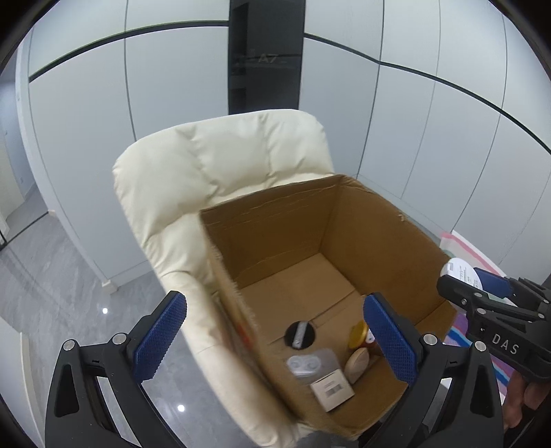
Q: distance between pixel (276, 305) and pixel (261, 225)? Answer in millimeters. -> About 162 mm apart.
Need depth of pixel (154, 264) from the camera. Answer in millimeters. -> The camera is 320 mm from pixel (154, 264).
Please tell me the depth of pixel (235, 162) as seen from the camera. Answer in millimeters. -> 420 mm from the camera.
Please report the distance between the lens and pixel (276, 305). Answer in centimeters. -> Approximately 39.7 cm.
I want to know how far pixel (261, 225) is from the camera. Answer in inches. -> Close to 13.7 in.
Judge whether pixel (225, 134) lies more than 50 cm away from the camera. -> No.
